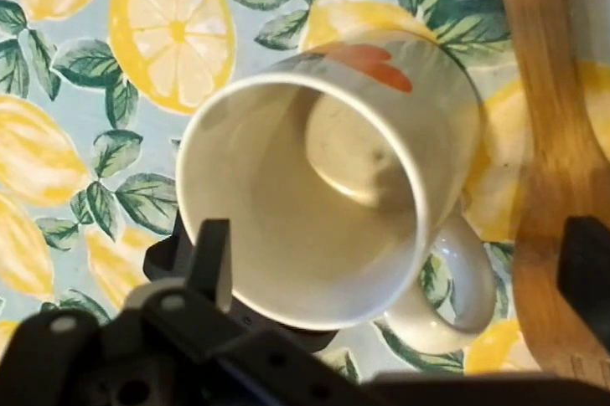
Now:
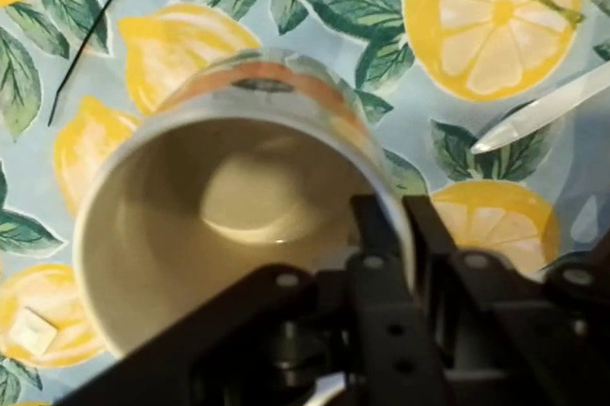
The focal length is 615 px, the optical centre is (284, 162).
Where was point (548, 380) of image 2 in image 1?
on the gripper
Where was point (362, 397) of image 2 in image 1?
on the gripper
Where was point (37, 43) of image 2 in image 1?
out of view
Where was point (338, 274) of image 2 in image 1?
on the gripper
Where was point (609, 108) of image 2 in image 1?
out of view
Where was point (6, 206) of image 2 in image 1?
out of view
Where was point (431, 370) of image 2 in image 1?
on the gripper
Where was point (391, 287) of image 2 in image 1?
on the gripper
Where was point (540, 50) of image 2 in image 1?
out of view
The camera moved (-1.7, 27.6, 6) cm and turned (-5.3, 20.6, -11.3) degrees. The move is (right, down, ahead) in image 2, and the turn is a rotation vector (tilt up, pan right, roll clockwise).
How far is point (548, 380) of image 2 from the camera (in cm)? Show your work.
Same point in image 1: it moves with the camera, so can't triangulate
Depth by eye ~ 8.6 cm
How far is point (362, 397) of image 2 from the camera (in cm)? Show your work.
Same point in image 1: it moves with the camera, so can't triangulate
Depth by eye ~ 8.8 cm
